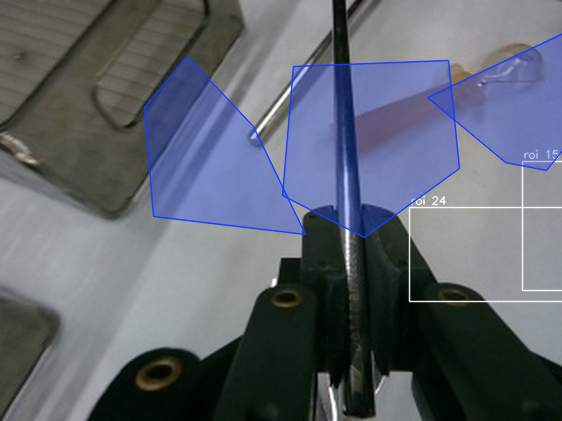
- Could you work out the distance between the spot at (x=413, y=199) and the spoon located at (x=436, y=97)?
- Best guess: 5.6 cm.
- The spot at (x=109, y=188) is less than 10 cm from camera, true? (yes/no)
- no
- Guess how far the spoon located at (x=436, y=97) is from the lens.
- 18.9 cm or so.
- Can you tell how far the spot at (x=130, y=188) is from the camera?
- That's 20.0 cm.
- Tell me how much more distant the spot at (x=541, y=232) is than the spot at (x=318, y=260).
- 8.4 cm farther.
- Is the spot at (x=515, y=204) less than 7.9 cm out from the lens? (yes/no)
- no
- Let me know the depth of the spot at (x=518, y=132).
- Close to 18.6 cm.
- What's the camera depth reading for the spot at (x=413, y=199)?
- Depth: 18.1 cm.
